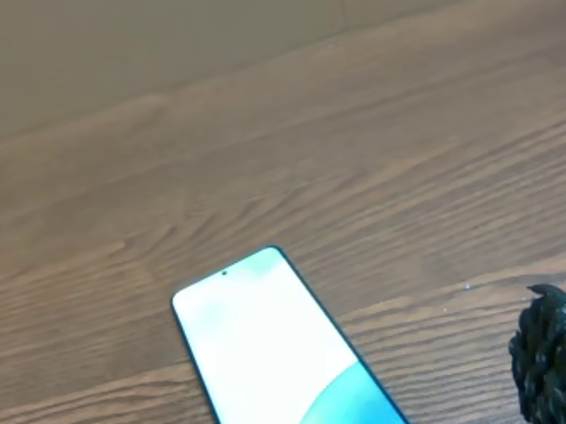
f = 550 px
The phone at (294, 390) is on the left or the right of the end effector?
Pretty sure it's right.
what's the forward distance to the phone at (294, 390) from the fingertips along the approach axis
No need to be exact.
11 centimetres in the pointing direction.
